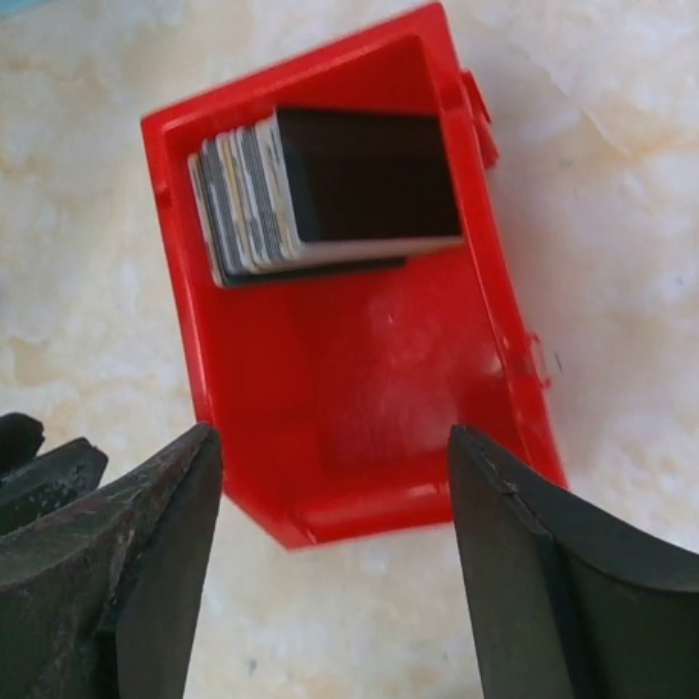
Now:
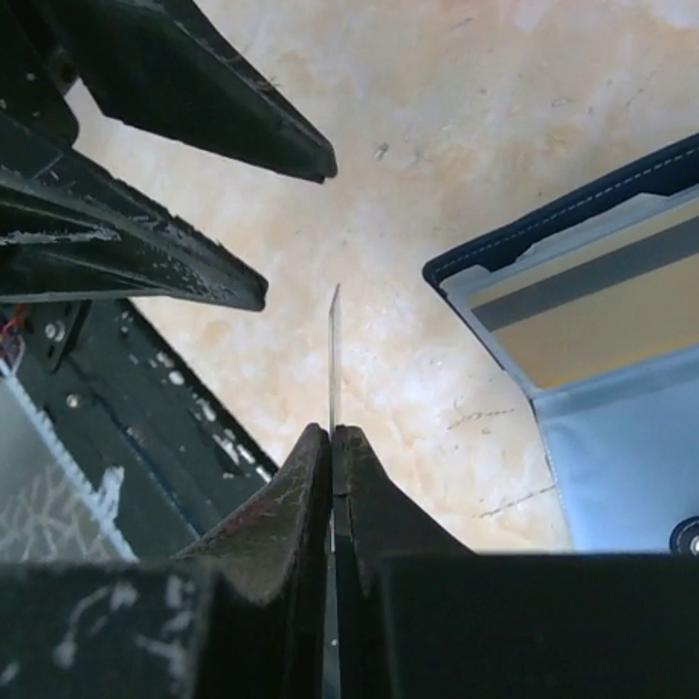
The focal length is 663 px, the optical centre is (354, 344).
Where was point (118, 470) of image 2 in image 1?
out of view
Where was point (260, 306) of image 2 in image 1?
moved
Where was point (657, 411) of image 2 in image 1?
out of view
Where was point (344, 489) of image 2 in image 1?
on the gripper
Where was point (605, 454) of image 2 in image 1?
out of view
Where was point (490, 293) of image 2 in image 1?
out of view
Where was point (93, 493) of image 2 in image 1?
out of view
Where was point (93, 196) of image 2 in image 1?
moved
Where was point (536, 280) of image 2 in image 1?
out of view
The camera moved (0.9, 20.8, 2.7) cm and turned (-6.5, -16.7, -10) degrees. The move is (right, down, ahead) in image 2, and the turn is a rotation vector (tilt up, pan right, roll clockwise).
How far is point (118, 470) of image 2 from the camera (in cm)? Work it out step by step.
Same point in image 1: out of view, so can't triangulate
Depth: about 42.4 cm
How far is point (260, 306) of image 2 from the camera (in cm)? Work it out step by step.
Same point in image 1: it moved, so can't triangulate
Depth: about 16.0 cm
